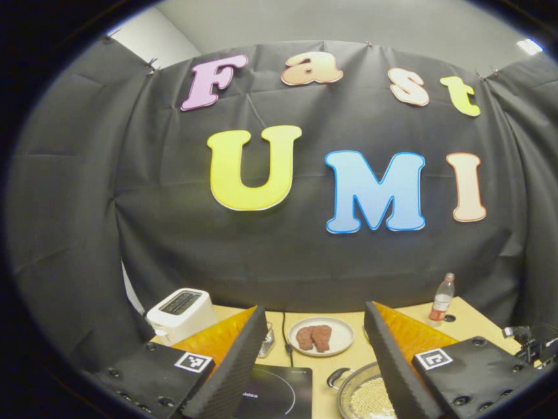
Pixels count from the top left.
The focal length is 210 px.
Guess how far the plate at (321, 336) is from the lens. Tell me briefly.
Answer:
About 52.9 centimetres.
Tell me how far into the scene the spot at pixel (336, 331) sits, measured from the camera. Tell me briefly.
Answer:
55.9 centimetres or so.
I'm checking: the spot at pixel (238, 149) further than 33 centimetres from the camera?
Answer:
Yes.
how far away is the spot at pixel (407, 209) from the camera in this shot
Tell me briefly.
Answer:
Looks like 61.5 centimetres.
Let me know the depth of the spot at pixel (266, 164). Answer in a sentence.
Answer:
The spot at pixel (266, 164) sits about 73.5 centimetres away.
